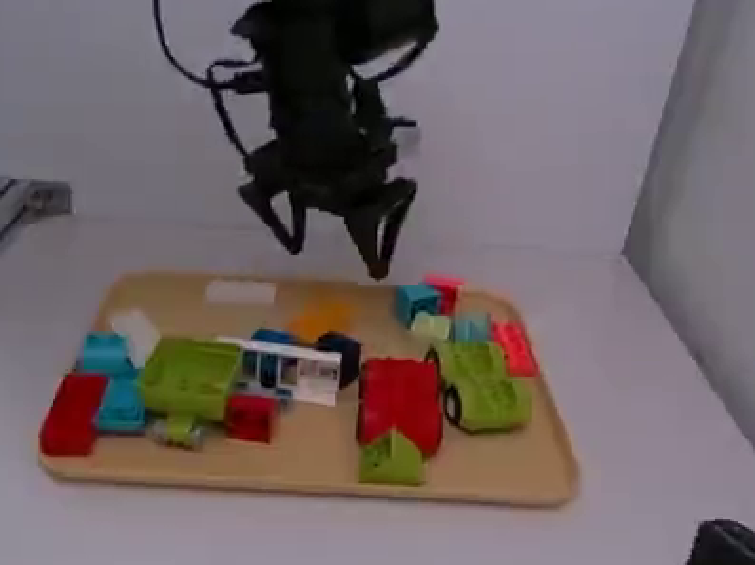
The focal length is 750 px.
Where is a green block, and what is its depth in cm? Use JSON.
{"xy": [392, 461], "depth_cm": 49.9}
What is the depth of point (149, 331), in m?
0.63
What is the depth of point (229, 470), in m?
0.51
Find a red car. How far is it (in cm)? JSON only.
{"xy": [400, 389], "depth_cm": 56.1}
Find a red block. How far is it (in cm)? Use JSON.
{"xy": [67, 432], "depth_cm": 50.6}
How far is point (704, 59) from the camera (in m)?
0.74
